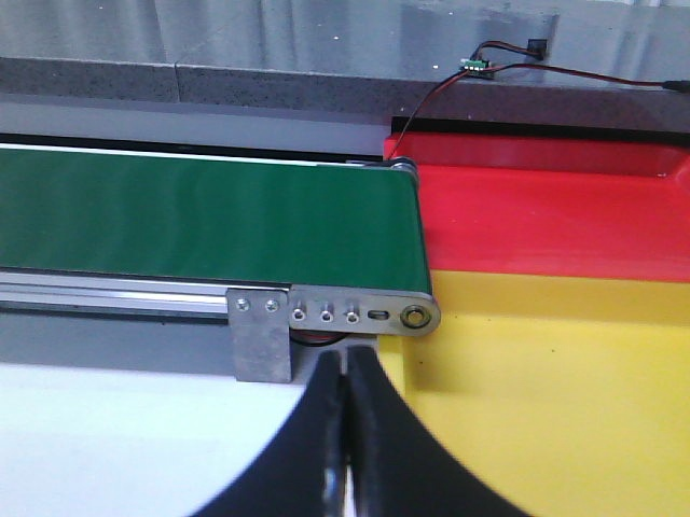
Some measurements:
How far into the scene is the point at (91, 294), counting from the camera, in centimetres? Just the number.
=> 29.7
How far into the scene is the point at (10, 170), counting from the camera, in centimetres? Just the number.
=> 39.3
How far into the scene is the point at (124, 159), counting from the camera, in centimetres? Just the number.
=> 40.8
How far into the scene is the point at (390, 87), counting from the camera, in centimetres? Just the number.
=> 51.6
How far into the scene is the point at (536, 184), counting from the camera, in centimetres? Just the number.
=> 53.6
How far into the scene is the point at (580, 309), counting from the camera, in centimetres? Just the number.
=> 36.2
